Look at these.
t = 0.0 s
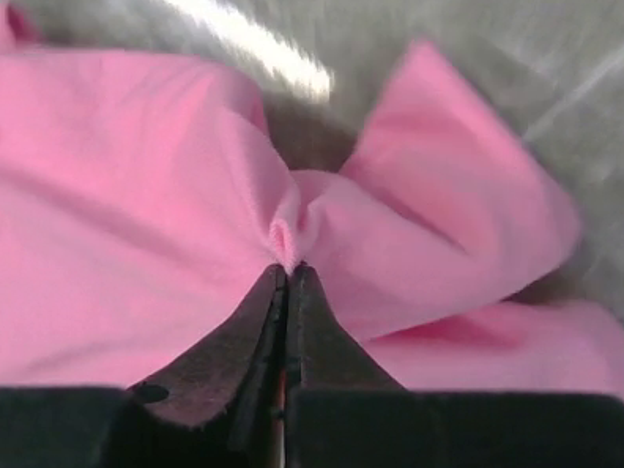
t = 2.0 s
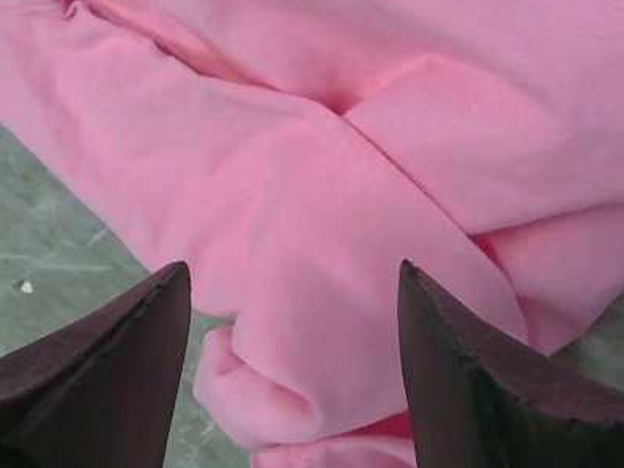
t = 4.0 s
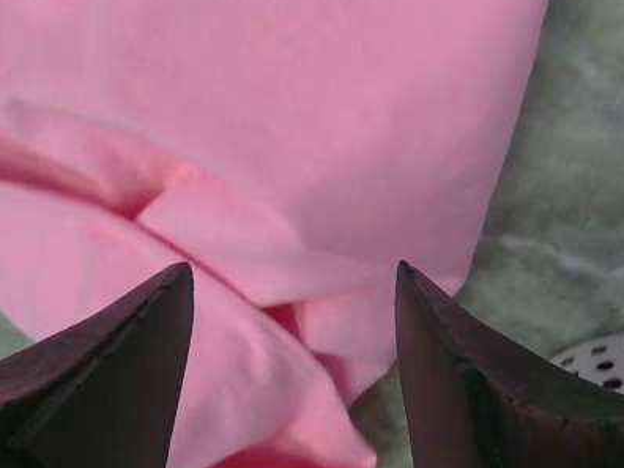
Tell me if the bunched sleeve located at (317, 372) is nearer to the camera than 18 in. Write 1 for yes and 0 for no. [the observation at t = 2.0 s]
1

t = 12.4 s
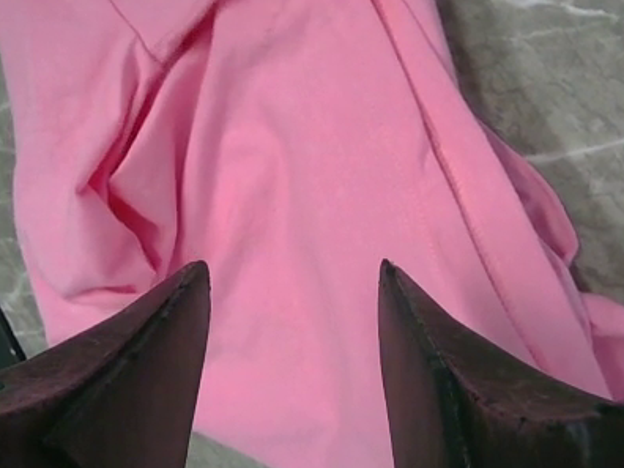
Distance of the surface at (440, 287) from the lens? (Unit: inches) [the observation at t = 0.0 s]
9.1 in

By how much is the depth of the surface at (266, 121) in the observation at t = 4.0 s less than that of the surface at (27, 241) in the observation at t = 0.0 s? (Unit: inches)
4.5 in

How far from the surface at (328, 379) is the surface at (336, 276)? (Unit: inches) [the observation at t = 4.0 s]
2.1 in

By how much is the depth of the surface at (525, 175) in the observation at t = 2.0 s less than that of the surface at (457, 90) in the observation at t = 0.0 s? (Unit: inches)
4.2 in

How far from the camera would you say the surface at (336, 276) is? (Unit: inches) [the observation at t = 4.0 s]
7.7 in

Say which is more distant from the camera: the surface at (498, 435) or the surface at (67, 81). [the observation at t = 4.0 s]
the surface at (67, 81)

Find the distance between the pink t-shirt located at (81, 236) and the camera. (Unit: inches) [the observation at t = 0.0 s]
11.1 in

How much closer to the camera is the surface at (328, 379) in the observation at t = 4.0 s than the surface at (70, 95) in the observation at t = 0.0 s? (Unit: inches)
1.8 in

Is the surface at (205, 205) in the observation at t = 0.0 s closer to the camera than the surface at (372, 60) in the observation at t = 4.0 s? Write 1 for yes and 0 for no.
0

